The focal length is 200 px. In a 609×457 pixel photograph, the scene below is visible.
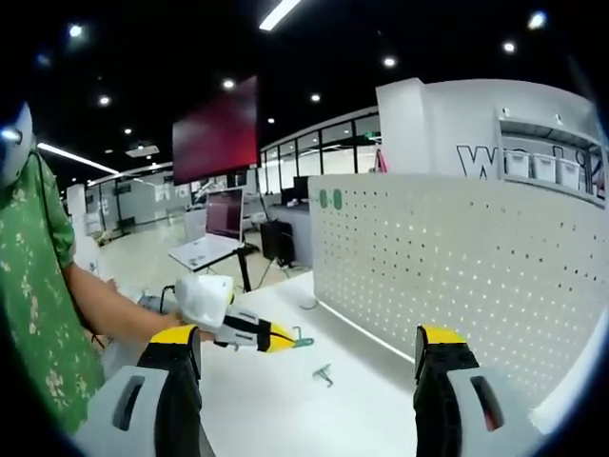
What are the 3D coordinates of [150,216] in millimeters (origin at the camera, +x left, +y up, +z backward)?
(4743, 577, -4703)

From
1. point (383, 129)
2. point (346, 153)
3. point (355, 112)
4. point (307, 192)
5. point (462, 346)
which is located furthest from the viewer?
point (346, 153)

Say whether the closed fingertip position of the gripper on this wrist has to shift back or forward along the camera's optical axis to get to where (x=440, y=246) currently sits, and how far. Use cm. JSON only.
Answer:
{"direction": "forward", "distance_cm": 13.7}

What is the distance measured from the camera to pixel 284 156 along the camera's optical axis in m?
5.474

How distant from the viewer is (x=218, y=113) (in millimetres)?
626

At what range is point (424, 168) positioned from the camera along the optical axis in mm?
2094

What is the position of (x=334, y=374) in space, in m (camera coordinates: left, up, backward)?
(-0.054, -0.280, -0.333)

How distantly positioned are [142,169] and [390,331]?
688.3 cm

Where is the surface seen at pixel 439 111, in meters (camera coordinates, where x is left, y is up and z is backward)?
(-1.739, 1.641, -1.861)

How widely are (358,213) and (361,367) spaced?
0.323m

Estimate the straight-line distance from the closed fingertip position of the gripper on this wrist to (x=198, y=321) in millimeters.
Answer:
179

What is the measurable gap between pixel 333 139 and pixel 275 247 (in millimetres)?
2962

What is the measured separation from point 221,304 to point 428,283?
0.319m

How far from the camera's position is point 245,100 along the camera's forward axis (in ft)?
1.844

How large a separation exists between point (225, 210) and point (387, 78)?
3.241m

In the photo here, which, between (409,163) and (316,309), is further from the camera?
(409,163)

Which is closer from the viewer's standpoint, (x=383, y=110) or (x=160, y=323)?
(x=160, y=323)

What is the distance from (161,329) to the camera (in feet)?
0.696

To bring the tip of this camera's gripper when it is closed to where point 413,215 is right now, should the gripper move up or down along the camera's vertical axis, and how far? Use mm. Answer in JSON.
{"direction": "up", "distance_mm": 88}

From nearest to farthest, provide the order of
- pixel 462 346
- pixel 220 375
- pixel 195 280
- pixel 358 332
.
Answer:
pixel 462 346
pixel 195 280
pixel 220 375
pixel 358 332

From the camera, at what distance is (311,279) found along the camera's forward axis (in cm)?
74.7

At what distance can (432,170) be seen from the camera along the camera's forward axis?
211.1cm

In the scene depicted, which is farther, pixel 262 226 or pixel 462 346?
pixel 262 226

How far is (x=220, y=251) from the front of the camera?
76.6cm

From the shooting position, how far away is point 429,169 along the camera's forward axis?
6.757ft

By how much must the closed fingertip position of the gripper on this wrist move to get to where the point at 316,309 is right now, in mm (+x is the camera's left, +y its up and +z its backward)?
(-14, -162, -435)

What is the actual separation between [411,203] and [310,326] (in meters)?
0.387
